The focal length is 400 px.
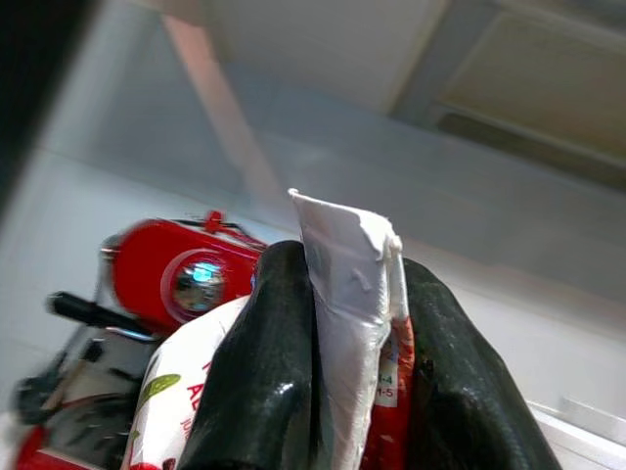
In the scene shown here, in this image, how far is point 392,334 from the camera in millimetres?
61

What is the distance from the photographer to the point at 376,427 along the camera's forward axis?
0.200ft

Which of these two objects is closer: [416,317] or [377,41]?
[416,317]

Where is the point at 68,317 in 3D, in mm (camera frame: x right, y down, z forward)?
(-282, 101, 456)

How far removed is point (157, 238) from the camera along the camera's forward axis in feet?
1.26

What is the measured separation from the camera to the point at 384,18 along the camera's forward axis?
44.7cm

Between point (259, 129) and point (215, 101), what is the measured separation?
0.09 m

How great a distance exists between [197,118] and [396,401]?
2.134 feet

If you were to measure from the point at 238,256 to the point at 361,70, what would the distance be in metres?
0.34

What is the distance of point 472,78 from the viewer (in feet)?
1.65

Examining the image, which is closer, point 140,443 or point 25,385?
point 140,443

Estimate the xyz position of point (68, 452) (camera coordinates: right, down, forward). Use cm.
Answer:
(-22.7, 20.7, 36.9)

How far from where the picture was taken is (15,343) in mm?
560

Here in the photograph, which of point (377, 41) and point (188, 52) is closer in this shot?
point (377, 41)

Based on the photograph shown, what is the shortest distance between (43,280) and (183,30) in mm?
454

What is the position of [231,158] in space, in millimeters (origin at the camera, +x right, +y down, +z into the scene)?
(-131, -115, 636)

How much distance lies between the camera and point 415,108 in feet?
1.99

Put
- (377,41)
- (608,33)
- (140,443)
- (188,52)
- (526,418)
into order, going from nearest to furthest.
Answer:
(526,418) < (140,443) < (608,33) < (377,41) < (188,52)

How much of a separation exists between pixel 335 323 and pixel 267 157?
595mm

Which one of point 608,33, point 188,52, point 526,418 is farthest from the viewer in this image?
point 188,52

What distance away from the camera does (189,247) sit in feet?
1.25

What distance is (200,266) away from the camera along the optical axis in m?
0.37
